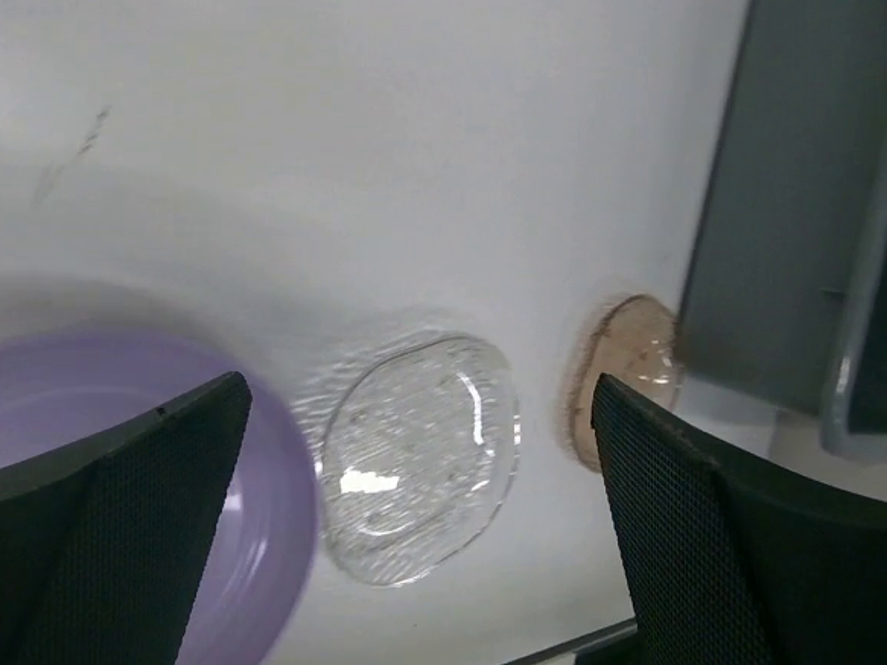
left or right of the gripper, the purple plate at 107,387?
left
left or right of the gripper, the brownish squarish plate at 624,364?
right
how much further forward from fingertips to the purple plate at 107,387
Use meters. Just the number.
0.044
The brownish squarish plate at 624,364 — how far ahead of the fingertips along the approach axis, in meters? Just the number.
0.191
